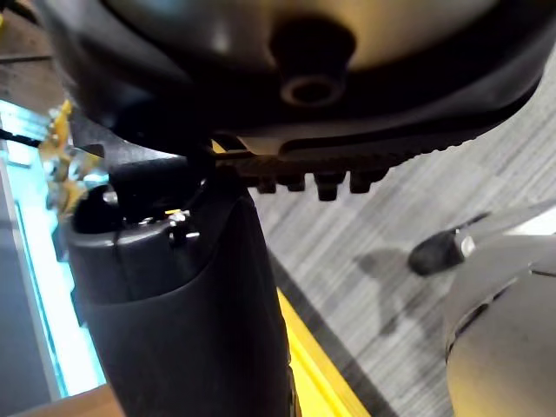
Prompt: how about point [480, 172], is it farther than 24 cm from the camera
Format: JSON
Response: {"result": true}

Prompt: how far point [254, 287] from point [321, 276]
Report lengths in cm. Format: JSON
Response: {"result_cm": 62.3}

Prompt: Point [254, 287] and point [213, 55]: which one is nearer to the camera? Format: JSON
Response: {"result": "point [213, 55]"}

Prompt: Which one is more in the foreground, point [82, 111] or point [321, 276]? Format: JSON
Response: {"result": "point [82, 111]"}

